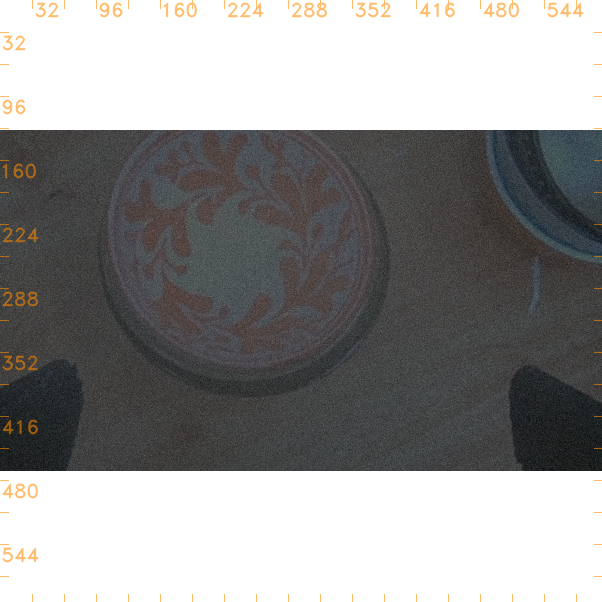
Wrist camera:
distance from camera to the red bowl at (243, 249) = 35 centimeters
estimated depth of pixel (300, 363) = 30 centimeters
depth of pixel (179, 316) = 32 centimeters
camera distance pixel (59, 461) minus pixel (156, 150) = -16 centimeters
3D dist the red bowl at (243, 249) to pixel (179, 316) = 5 centimeters
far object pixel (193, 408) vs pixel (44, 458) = pixel (193, 408)
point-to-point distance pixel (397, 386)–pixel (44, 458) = 27 centimeters
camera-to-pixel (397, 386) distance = 38 centimeters
